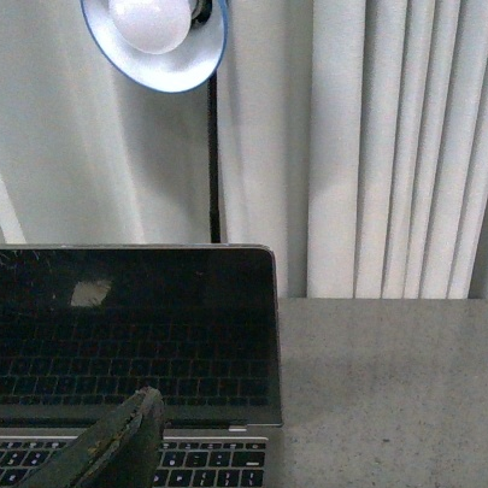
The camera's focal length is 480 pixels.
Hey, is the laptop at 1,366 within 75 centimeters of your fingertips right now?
Yep
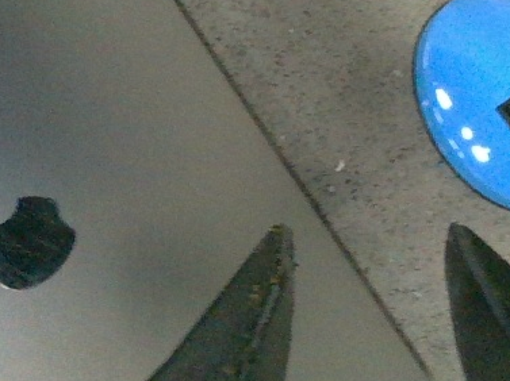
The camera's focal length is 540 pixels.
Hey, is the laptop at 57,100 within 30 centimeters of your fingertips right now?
Yep
